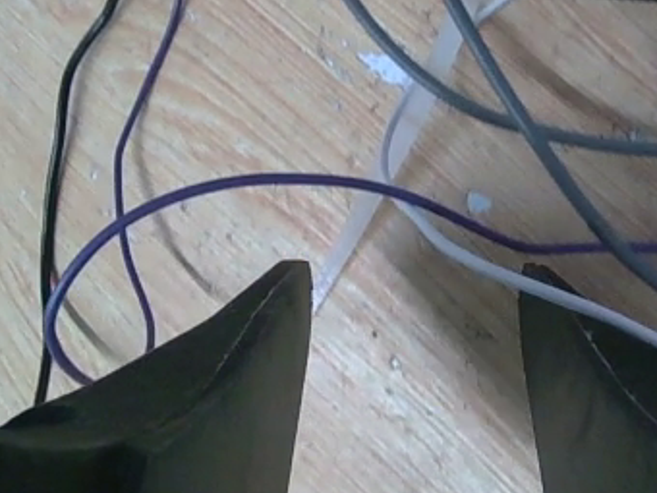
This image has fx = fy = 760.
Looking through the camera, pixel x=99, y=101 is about 211 mm away.
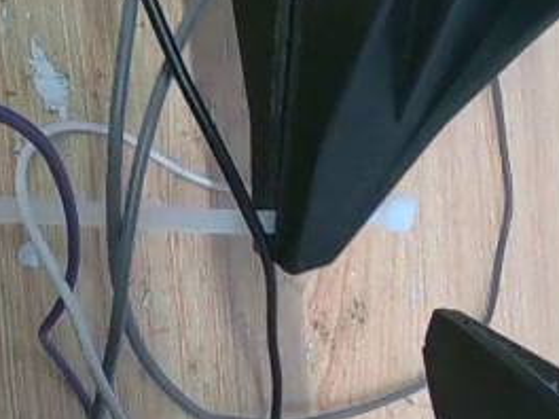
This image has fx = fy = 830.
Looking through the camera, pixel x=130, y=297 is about 187 mm away.
